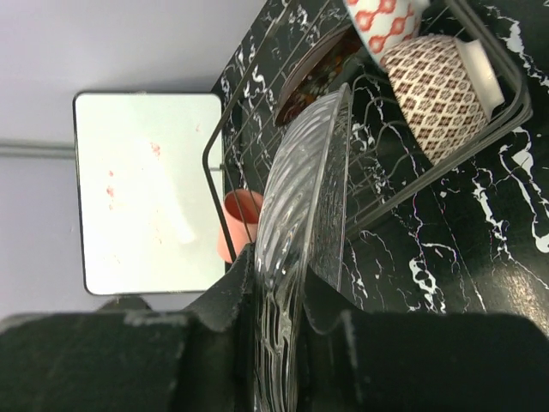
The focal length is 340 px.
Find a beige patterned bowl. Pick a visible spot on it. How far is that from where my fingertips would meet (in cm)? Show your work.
Where the fingertips would meet: at (273, 253), depth ≈ 14.9 cm
Beige patterned bowl: at (444, 85), depth ≈ 25.7 cm
Ahead = object depth - fingertip depth = 25.7 - 14.9 = 10.8 cm
Right of the fingertips ≈ 13.1 cm
Down from the fingertips ≈ -11.5 cm
Total distance = sqrt(ahead^2 + right^2 + down^2) = sqrt(10.8^2 + 13.1^2 + (-11.5)^2) = 20.5 cm
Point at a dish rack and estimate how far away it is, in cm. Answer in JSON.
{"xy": [389, 167], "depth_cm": 41.4}
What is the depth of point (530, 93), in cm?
29.7
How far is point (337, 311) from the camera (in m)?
0.08
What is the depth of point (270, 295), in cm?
11.1
